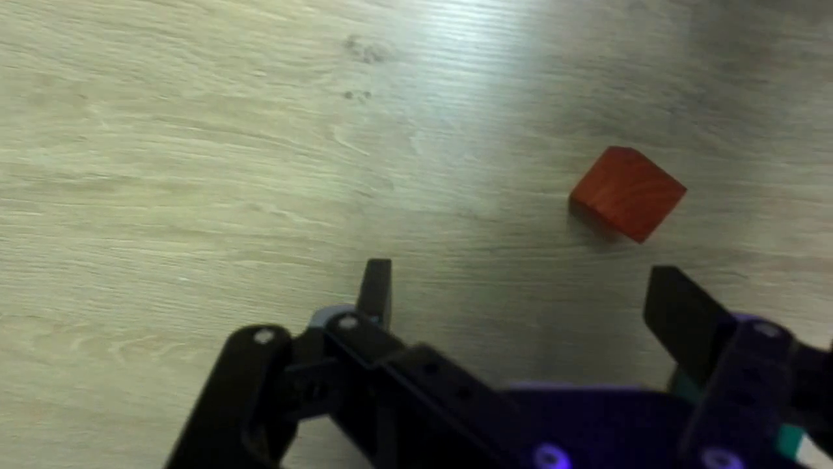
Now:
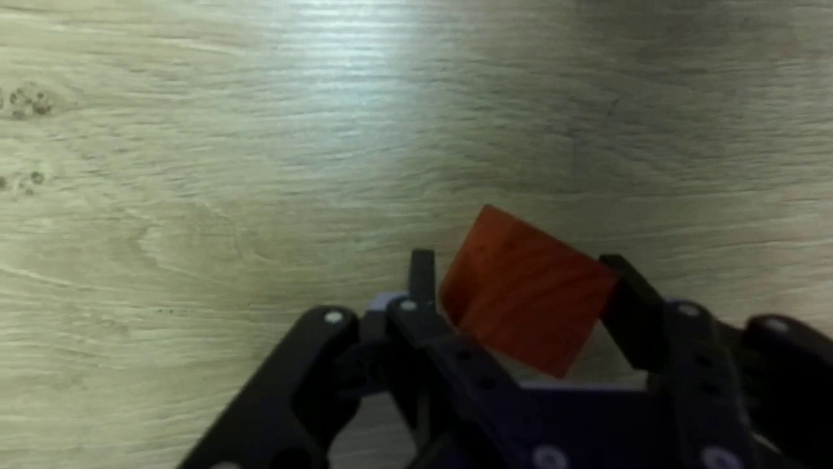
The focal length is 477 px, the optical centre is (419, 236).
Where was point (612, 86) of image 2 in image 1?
[704, 84]
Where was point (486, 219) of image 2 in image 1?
[612, 151]
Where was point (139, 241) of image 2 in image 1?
[410, 137]
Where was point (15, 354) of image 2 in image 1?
[335, 189]
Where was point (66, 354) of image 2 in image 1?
[360, 194]
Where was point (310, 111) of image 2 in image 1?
[518, 77]
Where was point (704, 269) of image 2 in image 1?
[745, 210]
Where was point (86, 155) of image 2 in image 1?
[394, 86]
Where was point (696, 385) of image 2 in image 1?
on the gripper
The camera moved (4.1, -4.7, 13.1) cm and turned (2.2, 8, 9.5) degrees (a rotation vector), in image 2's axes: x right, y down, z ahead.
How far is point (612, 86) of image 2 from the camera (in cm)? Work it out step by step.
Same point in image 1: (704, 84)
Lens distortion: small
With the camera's turn undone = (704, 84) rotated by (-2.2, -8, -9.5) degrees = (593, 77)
Disparity in x = 593 - 612 = -19 px
Pixels from centre = 593 - 419 = 174 px
Depth = (focal length * move right - pixels from centre * move ahead) / disparity = (477 * 4.1 - 174 * 13.1) / (-19) = (1955.7 - 2279.4) / (-19) = -323.7 / (-19) = 17.0 cm
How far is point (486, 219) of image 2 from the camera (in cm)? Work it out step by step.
Same point in image 1: (612, 151)
Lens distortion: small
With the camera's turn undone = (612, 151) rotated by (-2.2, -8, -9.5) degrees = (523, 149)
Disparity in y = 149 - 219 = -70 px
Pixels from centre = 149 - 236 = -87 px
Depth = (focal length * move down - pixels from centre * move ahead) / disparity = (477 * (-4.7) - (-87) * 13.1) / (-70) = (-2241.9 - (-1139.7)) / (-70) = -1102.2 / (-70) = 15.7 cm
